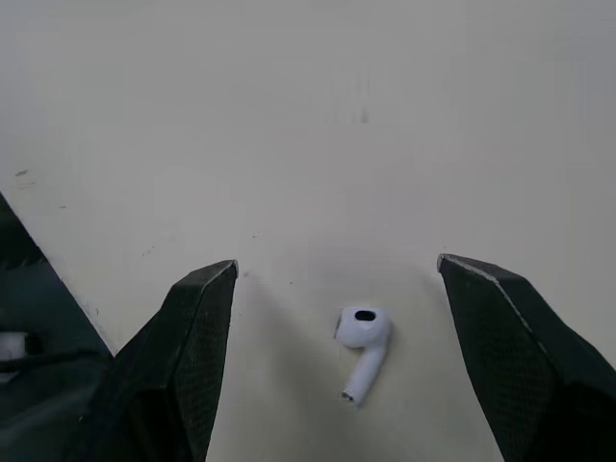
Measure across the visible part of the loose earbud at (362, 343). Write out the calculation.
Real size ~ 2.8 cm
Edges: (362, 307), (362, 401)
Apparent size = 401 - 307 = 94 px
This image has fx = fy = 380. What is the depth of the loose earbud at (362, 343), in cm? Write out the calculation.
Distance from the camera = focal length * real size / apparent size = 380 * 2.8 / 94 = 11.3 cm
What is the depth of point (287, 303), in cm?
12.4
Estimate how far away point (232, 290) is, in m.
0.101
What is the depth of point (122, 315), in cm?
12.9
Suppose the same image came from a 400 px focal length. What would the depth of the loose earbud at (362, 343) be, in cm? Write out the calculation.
Distance from the camera = focal length * real size / apparent size = 400 * 2.8 / 94 = 11.9 cm
